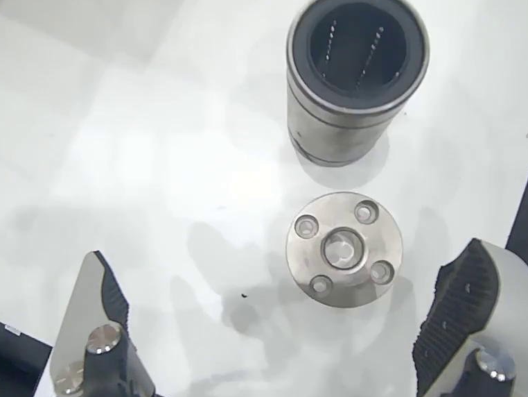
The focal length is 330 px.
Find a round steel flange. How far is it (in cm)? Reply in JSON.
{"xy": [343, 256], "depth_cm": 17.5}
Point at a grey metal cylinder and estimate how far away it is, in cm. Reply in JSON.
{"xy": [354, 73], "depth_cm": 15.1}
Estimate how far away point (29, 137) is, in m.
0.19
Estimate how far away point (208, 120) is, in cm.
19.2
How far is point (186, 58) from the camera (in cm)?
19.4
